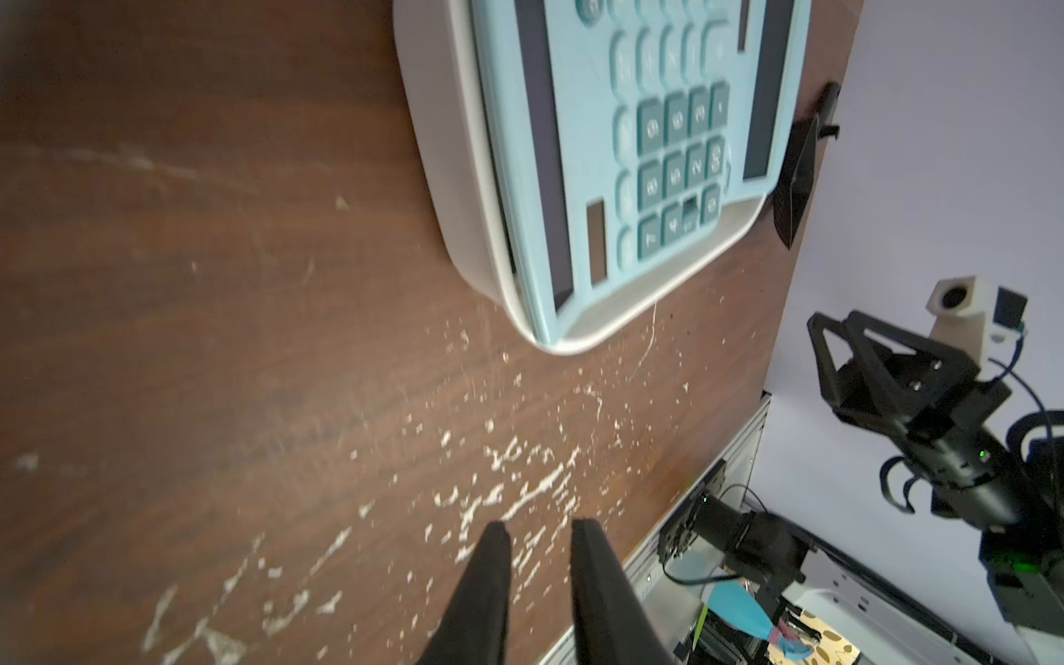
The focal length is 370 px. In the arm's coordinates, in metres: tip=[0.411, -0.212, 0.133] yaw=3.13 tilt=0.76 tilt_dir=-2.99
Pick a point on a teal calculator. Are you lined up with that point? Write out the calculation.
Teal calculator: at (637, 100)
Spot straight below the gripper: (368, 377)
Gap right in the picture: about 0.091 m
Gap up in the picture: about 0.107 m
Picture right, in the arm's axes = (cos(yaw), sin(yaw)) = (cos(3.13), sin(3.13)) = (-1.000, 0.012)
Picture up, in the arm's axes = (-sin(yaw), cos(yaw)) = (-0.012, -1.000)
Move = gap right * picture right + gap up * picture up = 0.091 * (-1.000, 0.012) + 0.107 * (-0.012, -1.000) = (-0.092, -0.106) m
Goal = tip + move = (0.411, -0.212) + (-0.092, -0.106) = (0.319, -0.318) m
Distance to move = sqrt((-0.092)^2 + (-0.106)^2) = 0.140 m
Lined up (within 0.02 m)? 0.140 >= 0.02, so no
